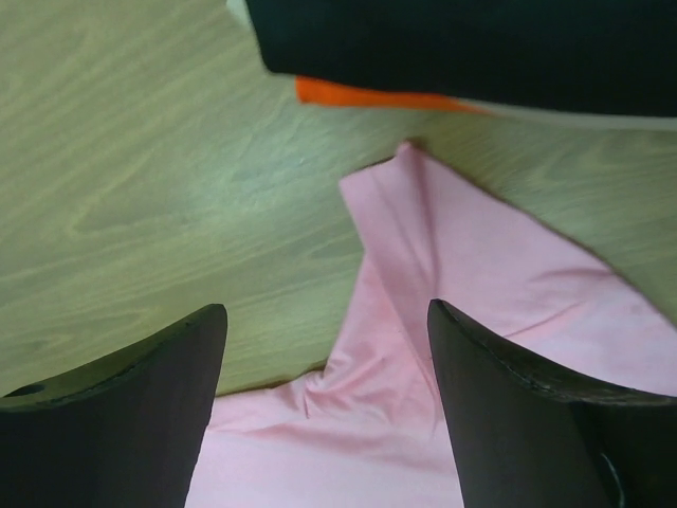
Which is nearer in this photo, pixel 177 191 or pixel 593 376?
pixel 593 376

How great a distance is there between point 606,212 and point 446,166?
7.8 cm

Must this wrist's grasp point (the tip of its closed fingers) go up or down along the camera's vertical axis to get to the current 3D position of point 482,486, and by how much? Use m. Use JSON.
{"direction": "down", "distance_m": 0.033}

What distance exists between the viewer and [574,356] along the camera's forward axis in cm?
22.5

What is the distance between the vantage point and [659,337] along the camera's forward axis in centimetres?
21.0

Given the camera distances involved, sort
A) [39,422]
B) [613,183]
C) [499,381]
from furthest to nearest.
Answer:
[613,183] → [499,381] → [39,422]

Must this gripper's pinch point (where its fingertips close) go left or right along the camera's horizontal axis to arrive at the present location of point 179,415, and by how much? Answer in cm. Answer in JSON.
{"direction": "left", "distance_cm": 3.6}

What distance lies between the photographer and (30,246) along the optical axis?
1.016 feet

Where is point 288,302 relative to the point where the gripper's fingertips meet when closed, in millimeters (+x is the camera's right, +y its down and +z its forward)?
(-28, 9, 116)

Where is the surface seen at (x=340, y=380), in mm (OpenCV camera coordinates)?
(0, 82, 276)

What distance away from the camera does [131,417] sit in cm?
8.3

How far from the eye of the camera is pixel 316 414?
293mm

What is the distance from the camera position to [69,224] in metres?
0.29

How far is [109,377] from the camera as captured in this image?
0.08m

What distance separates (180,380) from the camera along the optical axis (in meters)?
0.11

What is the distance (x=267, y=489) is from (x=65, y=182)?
0.908ft

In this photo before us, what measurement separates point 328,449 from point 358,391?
0.06 meters

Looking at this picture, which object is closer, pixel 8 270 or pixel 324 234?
pixel 324 234

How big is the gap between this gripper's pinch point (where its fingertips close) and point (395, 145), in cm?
10.4

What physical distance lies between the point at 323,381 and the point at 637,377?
0.18m

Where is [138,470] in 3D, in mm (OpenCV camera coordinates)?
(-42, 44, 85)

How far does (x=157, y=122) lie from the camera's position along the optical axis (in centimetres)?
24.4

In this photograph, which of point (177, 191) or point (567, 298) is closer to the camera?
point (567, 298)

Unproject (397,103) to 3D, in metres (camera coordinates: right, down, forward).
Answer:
(0.027, -0.074, 0.202)

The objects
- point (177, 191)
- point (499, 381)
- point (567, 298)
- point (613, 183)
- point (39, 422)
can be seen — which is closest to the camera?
point (39, 422)

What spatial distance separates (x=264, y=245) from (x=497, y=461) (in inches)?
7.59

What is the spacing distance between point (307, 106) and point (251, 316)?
0.455ft
